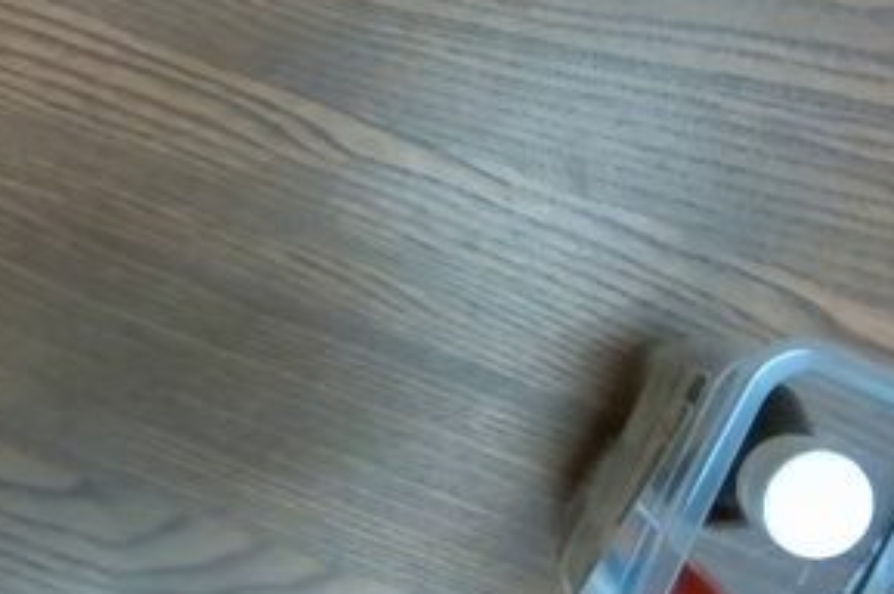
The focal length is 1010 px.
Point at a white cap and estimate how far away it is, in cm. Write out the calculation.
Location: (802, 481)
Edges: (756, 449), (858, 539)
Size in the image = √((858 − 756)² + (539 − 449)²) = 136 px
Real size ≈ 3.5 cm
Depth = focal length × real size / size in the image = 1010 × 3.5 / 136 = 26.0 cm
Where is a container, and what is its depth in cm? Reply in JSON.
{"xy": [657, 512], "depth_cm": 29.7}
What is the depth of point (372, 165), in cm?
37.0
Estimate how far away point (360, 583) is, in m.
0.383
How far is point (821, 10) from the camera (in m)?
0.367
